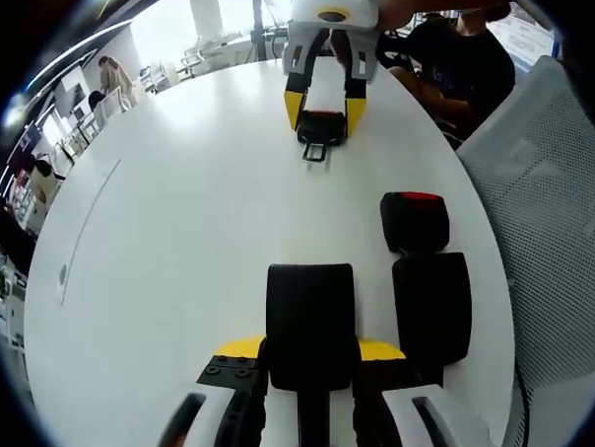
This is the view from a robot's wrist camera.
> Would you say pixel (150,355) or pixel (419,177) is farther from the camera?
Pixel (419,177).
> Of pixel (438,135) and pixel (169,85), which has the smaller depth?
Pixel (438,135).
> Is it the case that pixel (385,247) is closer to the camera than pixel (387,320)?
No.
> Give me the depth of pixel (246,318). (in inches)
Around 5.1 inches.
